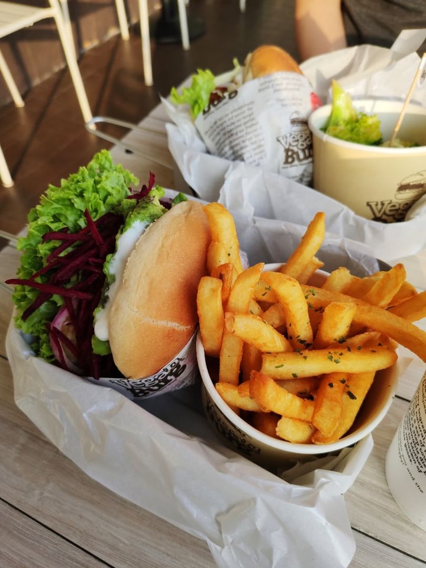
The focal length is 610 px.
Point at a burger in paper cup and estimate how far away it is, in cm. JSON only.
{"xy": [112, 280], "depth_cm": 32.6}
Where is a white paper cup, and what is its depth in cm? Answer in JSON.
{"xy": [278, 447], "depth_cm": 28.5}
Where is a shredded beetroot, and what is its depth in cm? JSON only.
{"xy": [78, 289], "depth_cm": 34.7}
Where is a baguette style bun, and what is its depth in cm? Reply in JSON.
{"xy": [160, 291], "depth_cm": 31.6}
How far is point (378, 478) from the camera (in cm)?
32.3
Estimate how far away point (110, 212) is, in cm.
36.4
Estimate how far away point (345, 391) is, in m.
0.290
